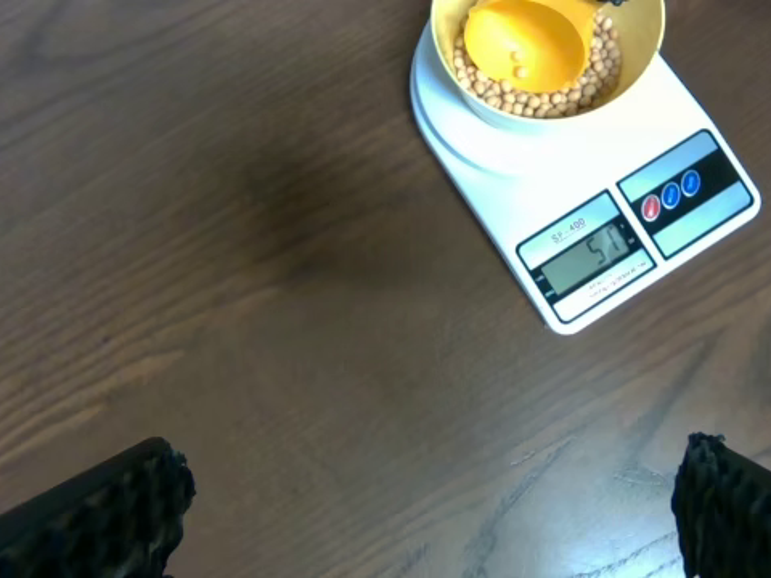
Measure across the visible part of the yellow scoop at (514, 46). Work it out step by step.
Physical span ≈ 6.4 cm
Edges: (466, 46), (588, 46)
Apparent span = 588 - 466 = 122 px
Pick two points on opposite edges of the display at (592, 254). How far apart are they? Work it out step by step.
Physical span ≈ 5.4 cm
Edges: (548, 282), (622, 235)
Apparent span = sqrt((622 - 548)^2 + (282 - 235)^2) = 88 px
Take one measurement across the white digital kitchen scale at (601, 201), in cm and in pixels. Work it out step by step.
Physical span ≈ 15.1 cm
Edges: (468, 202), (670, 70)
Apparent span = sqrt((670 - 468)^2 + (202 - 70)^2) = 241 px
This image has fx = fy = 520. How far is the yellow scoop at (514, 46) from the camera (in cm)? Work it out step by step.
Depth = focal length * physical span / apparent span = 520 * 6.4 / 122 = 27.3 cm
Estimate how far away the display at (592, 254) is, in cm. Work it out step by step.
Depth = focal length * physical span / apparent span = 520 * 5.4 / 88 = 31.9 cm
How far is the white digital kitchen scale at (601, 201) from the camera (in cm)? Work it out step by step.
Depth = focal length * physical span / apparent span = 520 * 15.1 / 241 = 32.6 cm
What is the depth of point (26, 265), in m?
0.34
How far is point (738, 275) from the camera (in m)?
0.32
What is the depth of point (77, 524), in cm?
6.8
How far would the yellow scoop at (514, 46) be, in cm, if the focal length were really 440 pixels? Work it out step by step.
Depth = focal length * physical span / apparent span = 440 * 6.4 / 122 = 23.1 cm
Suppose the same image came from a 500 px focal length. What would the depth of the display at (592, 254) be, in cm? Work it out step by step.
Depth = focal length * physical span / apparent span = 500 * 5.4 / 88 = 30.7 cm
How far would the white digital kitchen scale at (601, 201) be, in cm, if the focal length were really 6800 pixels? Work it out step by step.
Depth = focal length * physical span / apparent span = 6800 * 15.1 / 241 = 426.1 cm
